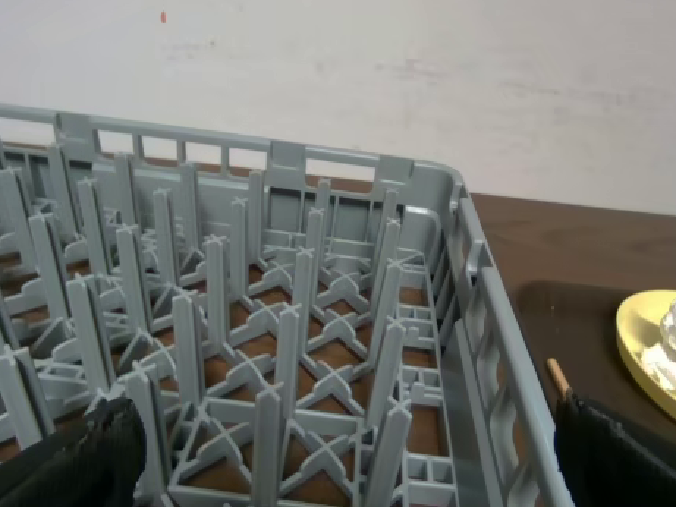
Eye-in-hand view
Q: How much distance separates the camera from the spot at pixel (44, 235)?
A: Relative to the camera, the spot at pixel (44, 235) sits at a depth of 29.3 centimeters.
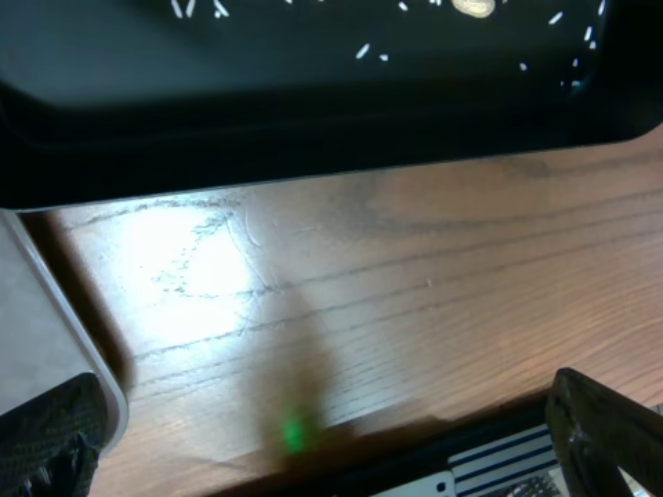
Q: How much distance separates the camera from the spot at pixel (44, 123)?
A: Relative to the camera, the spot at pixel (44, 123) sits at a depth of 16.7 centimeters.
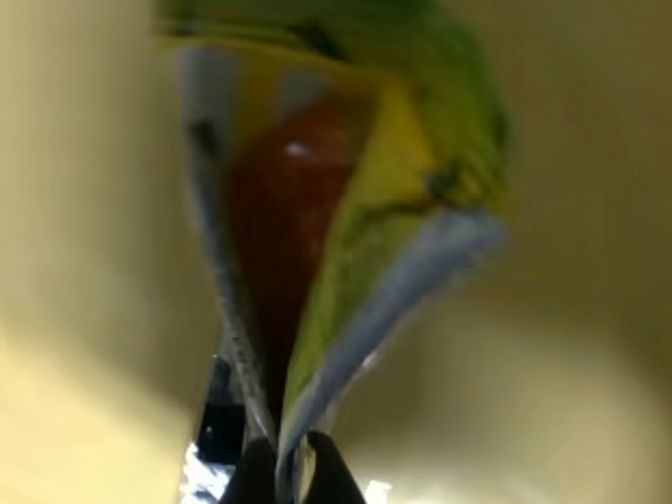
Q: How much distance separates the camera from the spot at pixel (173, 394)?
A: Relative to the camera, the spot at pixel (173, 394) sits at a depth of 11.2 centimeters.
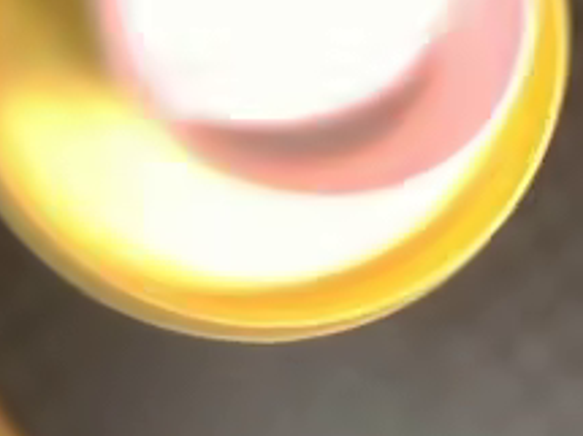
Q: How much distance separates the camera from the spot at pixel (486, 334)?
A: Relative to the camera, the spot at pixel (486, 334) sits at a depth of 28.6 centimeters.
